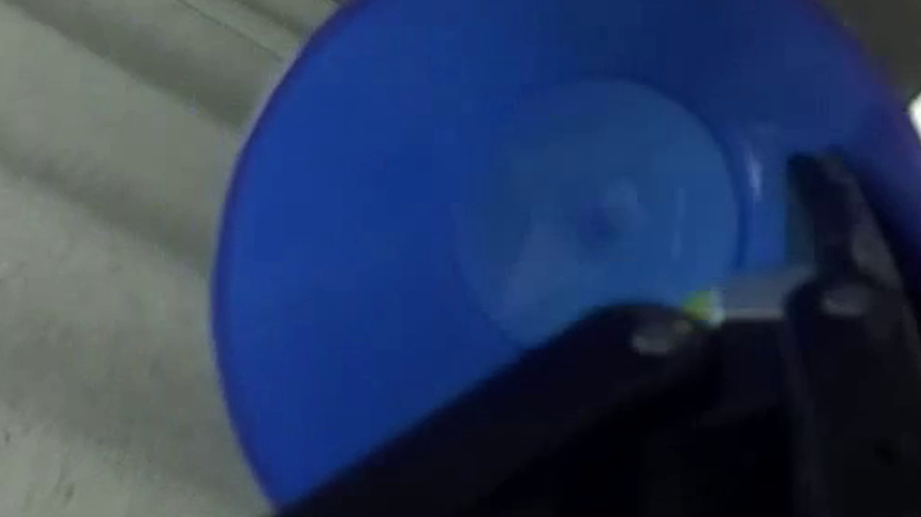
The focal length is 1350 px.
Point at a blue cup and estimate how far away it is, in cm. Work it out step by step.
Position in the image: (538, 118)
Endpoints: (214, 272), (869, 58)
Size in the image = sqrt((869 - 214)^2 + (272 - 58)^2) = 689 px
Actual size ≈ 8.3 cm
Distance from the camera = focal length * actual size / size in the image = 1350 * 8.3 / 689 = 16.3 cm
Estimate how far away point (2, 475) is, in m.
1.242
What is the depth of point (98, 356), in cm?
142.4
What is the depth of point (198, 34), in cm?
201.7
